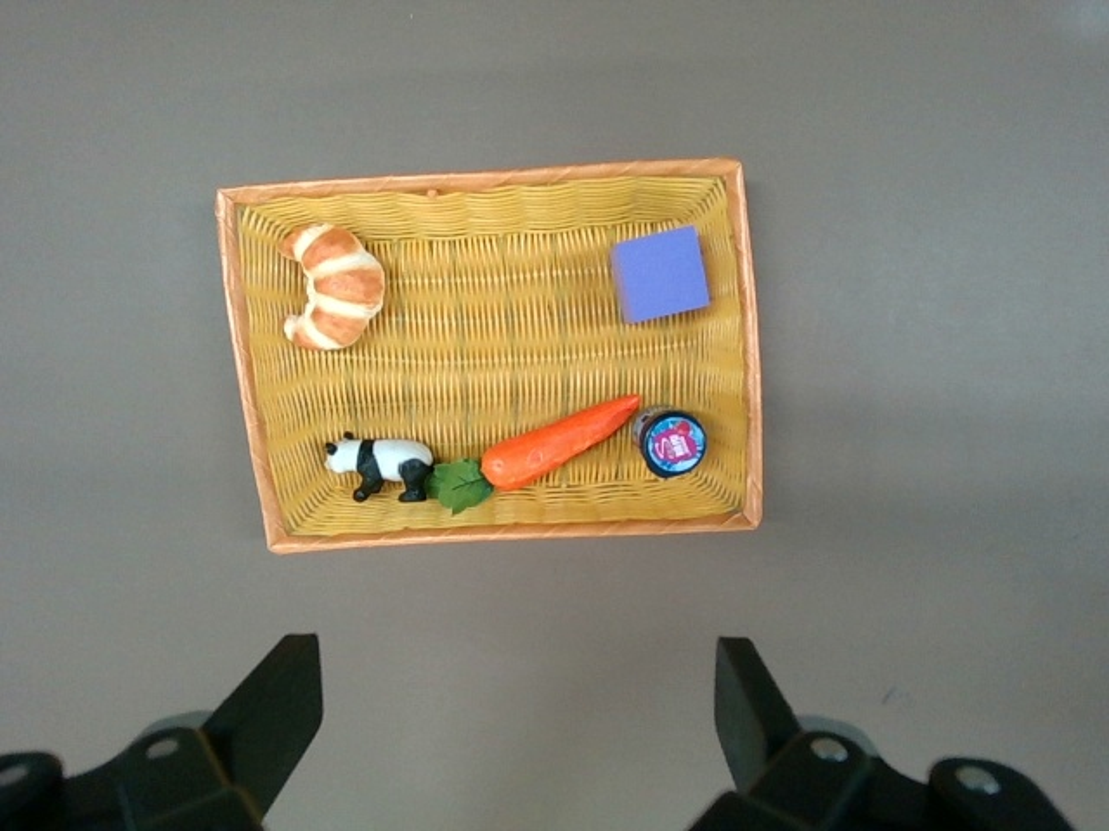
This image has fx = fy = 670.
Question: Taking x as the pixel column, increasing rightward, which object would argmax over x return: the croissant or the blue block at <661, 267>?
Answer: the blue block

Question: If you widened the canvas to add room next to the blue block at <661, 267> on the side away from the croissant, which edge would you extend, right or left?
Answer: right

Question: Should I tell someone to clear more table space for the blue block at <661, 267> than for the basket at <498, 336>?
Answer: no

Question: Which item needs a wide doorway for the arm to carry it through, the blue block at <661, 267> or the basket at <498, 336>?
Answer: the basket

